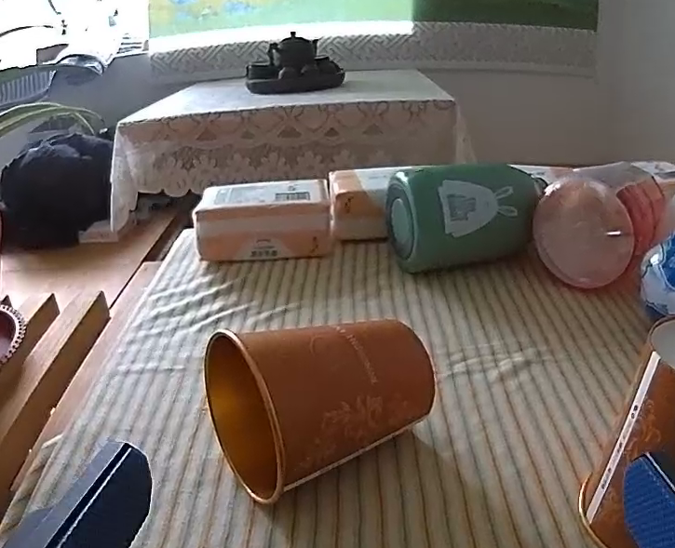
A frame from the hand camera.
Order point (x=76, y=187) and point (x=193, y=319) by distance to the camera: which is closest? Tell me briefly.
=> Point (x=193, y=319), it seems.
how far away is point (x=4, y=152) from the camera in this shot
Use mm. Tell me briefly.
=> Somewhere near 1780 millimetres.
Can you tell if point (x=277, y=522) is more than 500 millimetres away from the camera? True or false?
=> False.
